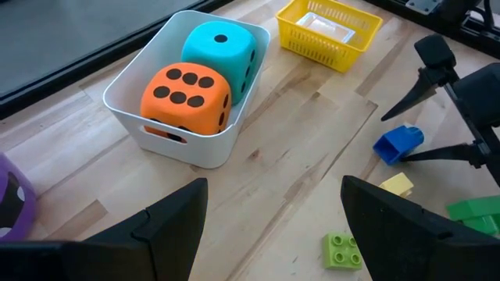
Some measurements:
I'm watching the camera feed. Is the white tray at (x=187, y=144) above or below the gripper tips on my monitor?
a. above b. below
a

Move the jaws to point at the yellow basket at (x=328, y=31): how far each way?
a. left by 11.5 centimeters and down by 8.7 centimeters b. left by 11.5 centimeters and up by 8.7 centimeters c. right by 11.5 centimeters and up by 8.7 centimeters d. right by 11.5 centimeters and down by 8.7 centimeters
c

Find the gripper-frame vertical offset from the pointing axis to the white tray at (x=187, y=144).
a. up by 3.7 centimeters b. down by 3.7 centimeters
b

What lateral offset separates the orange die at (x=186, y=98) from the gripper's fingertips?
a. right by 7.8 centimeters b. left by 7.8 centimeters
b

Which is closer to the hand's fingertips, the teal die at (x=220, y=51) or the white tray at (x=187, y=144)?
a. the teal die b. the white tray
b

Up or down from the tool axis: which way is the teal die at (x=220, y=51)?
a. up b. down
a

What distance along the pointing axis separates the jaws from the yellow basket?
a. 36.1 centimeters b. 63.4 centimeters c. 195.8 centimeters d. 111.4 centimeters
a

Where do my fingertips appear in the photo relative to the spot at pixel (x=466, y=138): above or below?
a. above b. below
b

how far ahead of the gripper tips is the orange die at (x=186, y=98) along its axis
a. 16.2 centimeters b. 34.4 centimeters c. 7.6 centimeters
a

